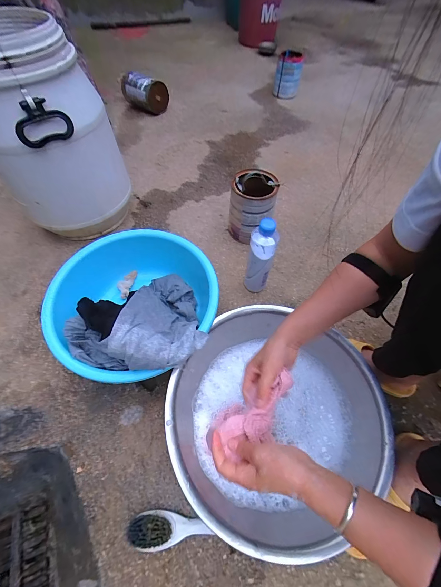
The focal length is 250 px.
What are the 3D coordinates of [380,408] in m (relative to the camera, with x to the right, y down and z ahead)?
(0.277, 0.199, 0.428)

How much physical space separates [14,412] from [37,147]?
1.765 ft

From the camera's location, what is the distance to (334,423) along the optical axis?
0.474 m

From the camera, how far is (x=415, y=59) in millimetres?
1444

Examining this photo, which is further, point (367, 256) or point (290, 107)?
point (290, 107)

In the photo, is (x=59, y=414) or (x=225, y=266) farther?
(x=225, y=266)

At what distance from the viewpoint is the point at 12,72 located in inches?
16.48

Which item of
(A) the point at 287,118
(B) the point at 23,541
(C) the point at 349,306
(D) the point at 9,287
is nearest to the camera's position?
(C) the point at 349,306

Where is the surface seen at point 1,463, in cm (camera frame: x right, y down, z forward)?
(-41.8, 32.6, 47.3)

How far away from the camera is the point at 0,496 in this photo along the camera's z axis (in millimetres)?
478

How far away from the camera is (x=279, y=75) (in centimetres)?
120.0

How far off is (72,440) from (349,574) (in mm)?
527

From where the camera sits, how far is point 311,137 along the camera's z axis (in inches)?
42.44

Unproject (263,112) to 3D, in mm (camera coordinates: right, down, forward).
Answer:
(206, -878, 1197)

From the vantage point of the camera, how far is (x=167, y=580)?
39.0cm

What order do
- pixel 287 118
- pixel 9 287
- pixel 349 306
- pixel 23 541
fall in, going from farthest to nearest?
pixel 287 118, pixel 9 287, pixel 23 541, pixel 349 306

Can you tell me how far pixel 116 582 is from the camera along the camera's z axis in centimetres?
39.0

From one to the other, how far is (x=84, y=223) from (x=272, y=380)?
63.1cm

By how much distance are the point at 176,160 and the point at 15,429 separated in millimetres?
965

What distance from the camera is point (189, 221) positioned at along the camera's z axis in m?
0.805

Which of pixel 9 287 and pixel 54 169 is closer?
pixel 54 169

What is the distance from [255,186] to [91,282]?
0.512 meters

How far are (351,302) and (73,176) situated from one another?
0.663 metres
